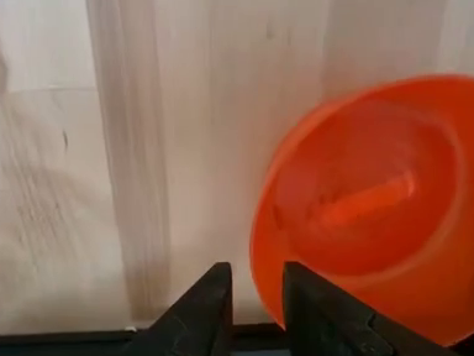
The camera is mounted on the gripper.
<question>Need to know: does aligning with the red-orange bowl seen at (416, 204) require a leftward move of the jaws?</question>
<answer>nope</answer>
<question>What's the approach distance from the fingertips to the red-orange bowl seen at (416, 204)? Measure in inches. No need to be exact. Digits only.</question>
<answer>4</answer>
